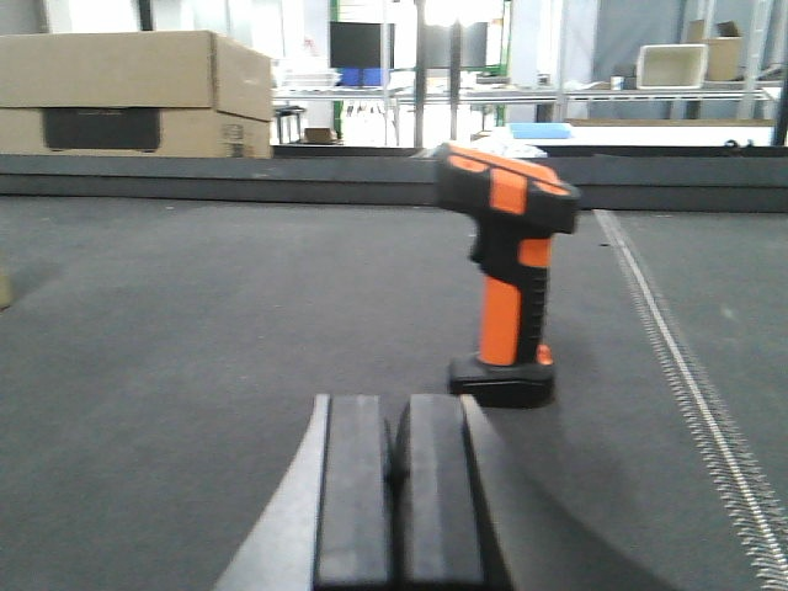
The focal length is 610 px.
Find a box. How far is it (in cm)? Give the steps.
Position in the image: (163, 92)
Edges: (135, 152), (137, 32)
Apparent span = sqrt((137 - 135)**2 + (152 - 32)**2) = 120 px
Real span ~ 21.3 cm
Distance = focal length * real span / apparent span = 610 * 21.3 / 120 = 108.3 cm
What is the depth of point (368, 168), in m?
1.05
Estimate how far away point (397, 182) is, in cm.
105.0
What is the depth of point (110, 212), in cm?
105.2
